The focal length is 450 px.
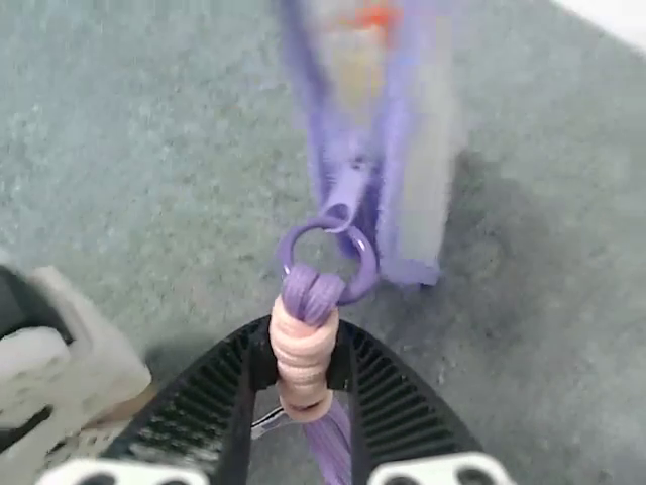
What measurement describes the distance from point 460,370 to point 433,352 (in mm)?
19

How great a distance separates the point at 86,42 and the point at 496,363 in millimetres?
447

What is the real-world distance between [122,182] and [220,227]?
8.9cm

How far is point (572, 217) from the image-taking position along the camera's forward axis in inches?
12.73

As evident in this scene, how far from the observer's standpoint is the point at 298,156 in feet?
1.168

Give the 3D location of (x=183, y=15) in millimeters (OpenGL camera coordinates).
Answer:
(-147, 222, -447)

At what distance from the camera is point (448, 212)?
0.328 metres

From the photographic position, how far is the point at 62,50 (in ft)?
1.391

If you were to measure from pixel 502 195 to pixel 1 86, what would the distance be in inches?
17.19

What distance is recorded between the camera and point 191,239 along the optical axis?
0.320 metres

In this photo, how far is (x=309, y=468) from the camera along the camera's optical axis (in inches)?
9.85

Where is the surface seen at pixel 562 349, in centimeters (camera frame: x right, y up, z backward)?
(13.9, -6.4, -27.8)

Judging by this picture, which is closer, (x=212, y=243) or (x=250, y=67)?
(x=212, y=243)

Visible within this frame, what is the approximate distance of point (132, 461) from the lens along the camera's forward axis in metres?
0.074

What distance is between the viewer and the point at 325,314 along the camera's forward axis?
0.367 ft

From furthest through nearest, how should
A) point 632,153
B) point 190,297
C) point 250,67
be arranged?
point 250,67
point 632,153
point 190,297

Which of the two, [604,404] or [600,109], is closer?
[604,404]

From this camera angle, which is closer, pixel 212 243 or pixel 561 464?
pixel 561 464

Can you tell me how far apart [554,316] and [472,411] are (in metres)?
0.082

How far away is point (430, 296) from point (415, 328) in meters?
0.025

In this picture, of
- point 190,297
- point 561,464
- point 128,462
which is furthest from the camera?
point 190,297

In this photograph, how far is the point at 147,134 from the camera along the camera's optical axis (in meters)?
0.369

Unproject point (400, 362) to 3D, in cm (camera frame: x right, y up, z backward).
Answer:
(1.6, -2.8, -10.8)
